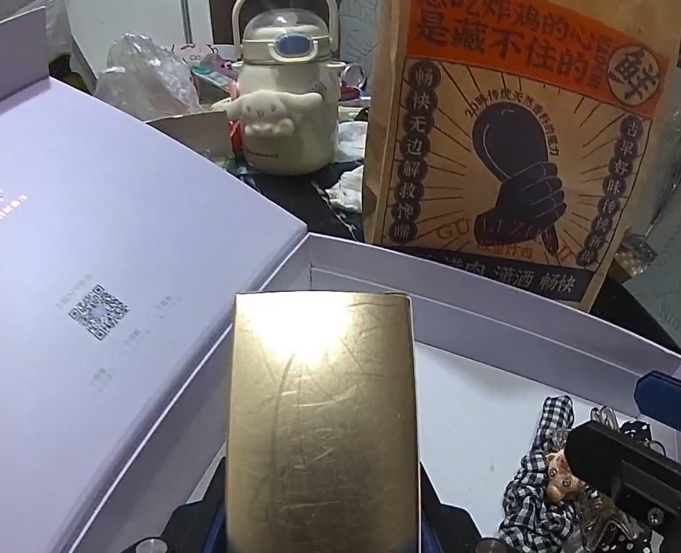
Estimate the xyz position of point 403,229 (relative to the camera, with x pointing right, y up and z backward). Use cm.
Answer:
(3.4, 2.6, -22.2)

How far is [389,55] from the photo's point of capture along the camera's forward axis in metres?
0.171

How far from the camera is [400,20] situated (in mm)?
156

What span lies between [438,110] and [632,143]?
0.109 m

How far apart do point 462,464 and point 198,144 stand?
25.0 cm

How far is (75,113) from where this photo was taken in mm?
203

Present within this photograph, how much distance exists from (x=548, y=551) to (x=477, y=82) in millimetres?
205

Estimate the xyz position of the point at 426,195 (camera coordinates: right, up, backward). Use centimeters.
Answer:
(4.4, 4.3, -21.1)

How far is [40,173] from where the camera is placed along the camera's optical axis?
16.9 centimetres

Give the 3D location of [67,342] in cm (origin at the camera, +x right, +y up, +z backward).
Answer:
(-10.2, -2.0, -13.2)

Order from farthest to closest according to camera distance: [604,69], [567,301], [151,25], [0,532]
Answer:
[151,25] → [567,301] → [604,69] → [0,532]

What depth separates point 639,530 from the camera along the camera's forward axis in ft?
0.406

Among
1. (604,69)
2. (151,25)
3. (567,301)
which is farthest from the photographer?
(151,25)

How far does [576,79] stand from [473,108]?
5.6cm

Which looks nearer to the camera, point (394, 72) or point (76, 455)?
point (76, 455)

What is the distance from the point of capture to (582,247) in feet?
0.713

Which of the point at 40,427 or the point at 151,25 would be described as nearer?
the point at 40,427

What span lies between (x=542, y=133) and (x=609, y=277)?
20.0cm

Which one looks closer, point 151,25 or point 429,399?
point 429,399

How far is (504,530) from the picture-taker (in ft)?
0.456

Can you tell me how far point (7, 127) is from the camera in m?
0.177

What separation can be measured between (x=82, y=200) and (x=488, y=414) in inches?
9.05

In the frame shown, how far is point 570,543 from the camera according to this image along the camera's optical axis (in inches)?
5.62
